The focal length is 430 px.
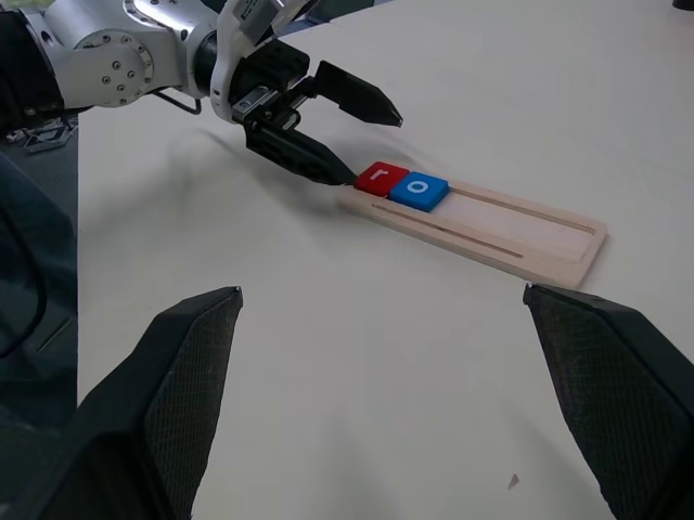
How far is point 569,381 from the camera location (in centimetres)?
8.4

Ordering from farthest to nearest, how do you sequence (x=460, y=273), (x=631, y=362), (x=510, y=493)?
(x=460, y=273)
(x=510, y=493)
(x=631, y=362)

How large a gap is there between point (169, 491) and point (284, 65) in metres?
0.284

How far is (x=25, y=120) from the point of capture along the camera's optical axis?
0.270 meters

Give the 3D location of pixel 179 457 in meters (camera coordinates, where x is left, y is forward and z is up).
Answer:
(0.025, 0.066, -0.031)

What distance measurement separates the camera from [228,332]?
94 mm

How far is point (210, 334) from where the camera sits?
0.080 m

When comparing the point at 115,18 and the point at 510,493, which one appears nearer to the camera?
the point at 510,493

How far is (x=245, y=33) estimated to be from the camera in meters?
0.266

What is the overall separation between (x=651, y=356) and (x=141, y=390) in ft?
0.250

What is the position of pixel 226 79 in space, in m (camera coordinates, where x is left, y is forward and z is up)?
(0.076, 0.281, 0.119)

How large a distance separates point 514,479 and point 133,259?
28.5 centimetres

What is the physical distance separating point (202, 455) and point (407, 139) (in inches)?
13.52

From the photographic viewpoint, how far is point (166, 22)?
0.290 metres

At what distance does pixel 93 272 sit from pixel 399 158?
10.01 inches

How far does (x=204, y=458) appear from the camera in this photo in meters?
0.077

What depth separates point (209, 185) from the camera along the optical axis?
14.71 inches

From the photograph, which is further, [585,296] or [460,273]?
[460,273]

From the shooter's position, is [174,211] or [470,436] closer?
[470,436]

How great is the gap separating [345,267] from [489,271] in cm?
8.9

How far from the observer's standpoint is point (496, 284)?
0.820ft

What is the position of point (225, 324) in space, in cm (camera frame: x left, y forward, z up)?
(2.5, 9.0, -1.4)

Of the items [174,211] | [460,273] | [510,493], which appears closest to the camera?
[510,493]
